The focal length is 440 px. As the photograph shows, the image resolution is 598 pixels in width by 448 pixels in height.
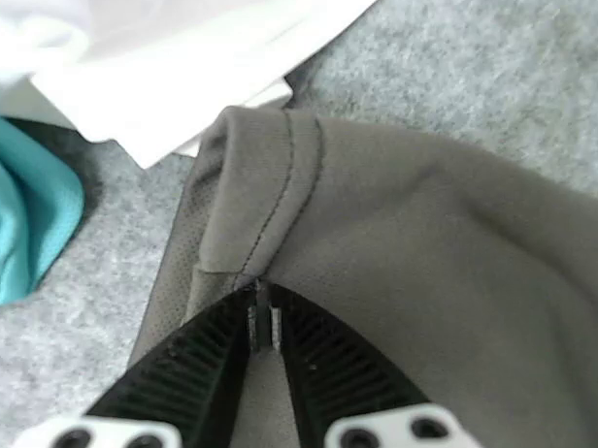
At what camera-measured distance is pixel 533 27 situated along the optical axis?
10.8cm

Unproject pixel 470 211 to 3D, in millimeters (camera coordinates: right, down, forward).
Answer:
(44, -3, 115)

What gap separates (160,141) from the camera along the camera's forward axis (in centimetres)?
9.7

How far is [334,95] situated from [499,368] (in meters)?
0.085

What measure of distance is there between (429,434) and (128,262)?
0.084 metres

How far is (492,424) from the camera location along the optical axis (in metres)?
0.122

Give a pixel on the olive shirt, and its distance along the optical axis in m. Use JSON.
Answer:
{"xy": [413, 271], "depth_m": 0.118}

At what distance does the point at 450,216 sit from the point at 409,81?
0.118ft

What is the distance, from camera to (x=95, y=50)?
3.22 inches

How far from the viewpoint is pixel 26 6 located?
6.8 centimetres

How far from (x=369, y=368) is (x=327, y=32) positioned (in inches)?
2.97

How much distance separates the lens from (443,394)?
12.1 cm

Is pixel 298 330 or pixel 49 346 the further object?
pixel 49 346

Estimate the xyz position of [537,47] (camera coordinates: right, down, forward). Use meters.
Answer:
(0.058, -0.043, 0.110)

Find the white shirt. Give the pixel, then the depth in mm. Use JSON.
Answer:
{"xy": [179, 78], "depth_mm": 91}

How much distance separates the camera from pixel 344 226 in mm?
114

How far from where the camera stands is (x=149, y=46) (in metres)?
0.086
